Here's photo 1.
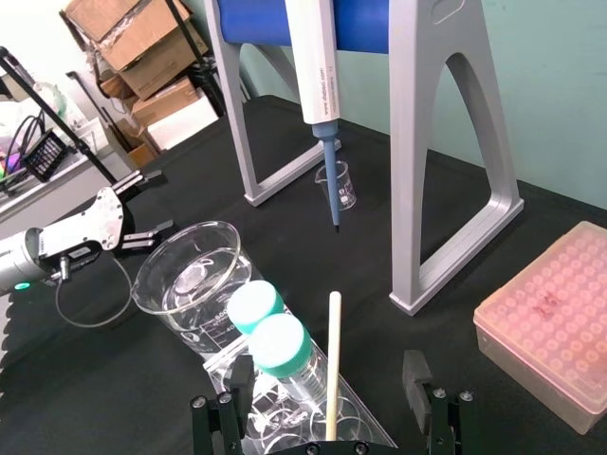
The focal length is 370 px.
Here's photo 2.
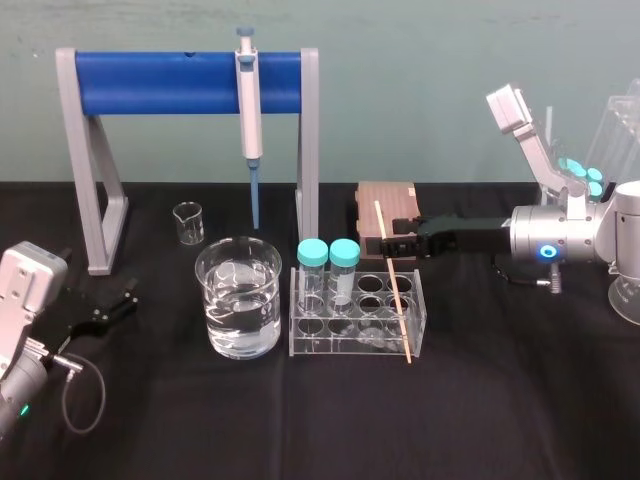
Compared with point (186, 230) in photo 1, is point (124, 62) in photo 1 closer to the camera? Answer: No.
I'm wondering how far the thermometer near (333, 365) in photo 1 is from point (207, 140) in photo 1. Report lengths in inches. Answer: 26.7
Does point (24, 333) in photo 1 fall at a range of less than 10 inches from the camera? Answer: No.
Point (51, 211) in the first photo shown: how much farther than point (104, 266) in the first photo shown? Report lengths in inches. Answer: 24.9
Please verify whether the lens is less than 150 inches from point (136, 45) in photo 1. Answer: Yes.
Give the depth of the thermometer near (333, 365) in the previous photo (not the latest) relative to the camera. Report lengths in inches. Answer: 7.0
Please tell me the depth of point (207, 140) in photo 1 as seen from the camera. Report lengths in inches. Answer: 30.2
